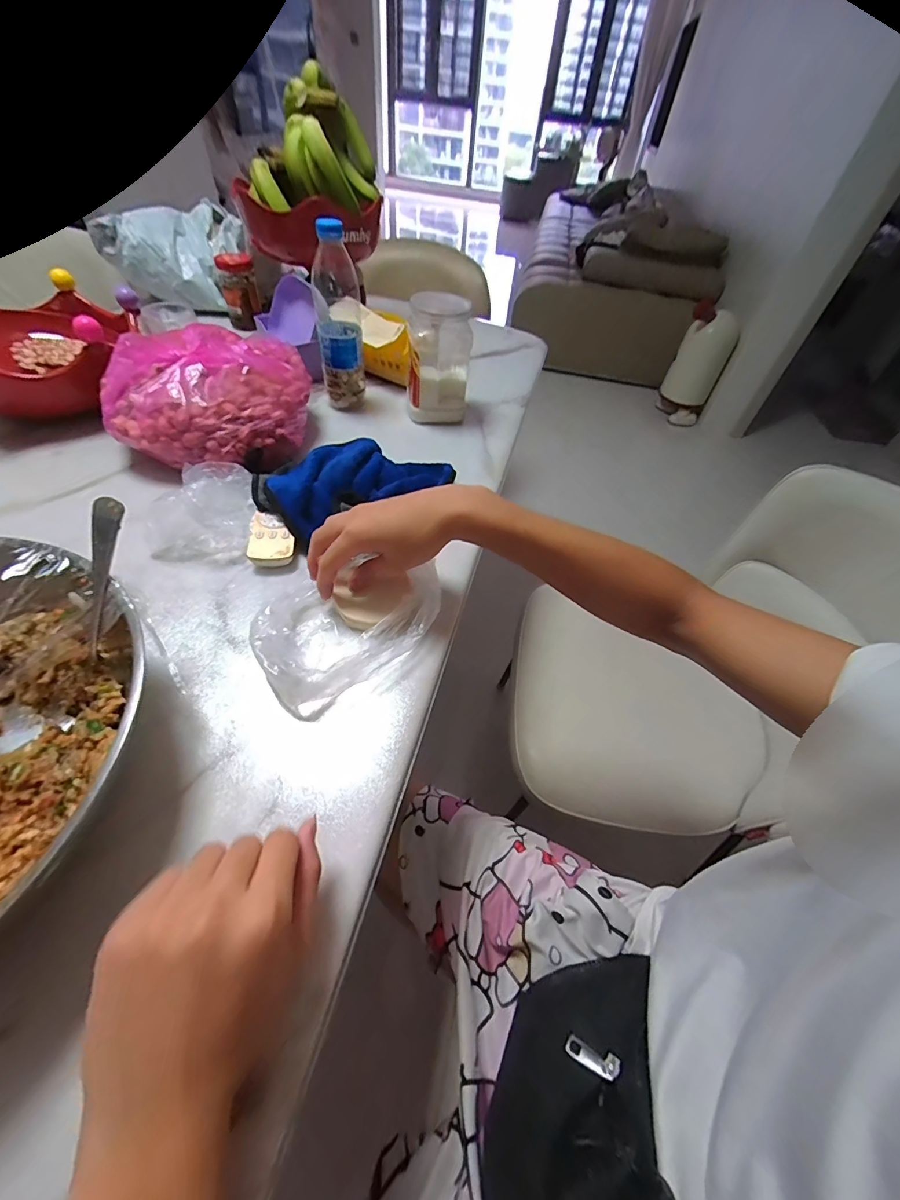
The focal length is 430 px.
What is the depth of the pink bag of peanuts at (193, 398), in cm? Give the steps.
Endpoints: (100, 396), (310, 396)
Actual size ≈ 26.9 cm
Size in pixels = 310 - 100 = 210 px
Distance from the camera = focal length · actual size / size in pixels = 430 · 26.9 / 210 = 55.1 cm
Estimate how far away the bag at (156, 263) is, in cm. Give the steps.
Endpoints: (91, 241), (246, 241)
Actual size ≈ 29.9 cm
Size in pixels = 246 - 91 = 155 px
Distance from the camera = focal length · actual size / size in pixels = 430 · 29.9 / 155 = 82.9 cm
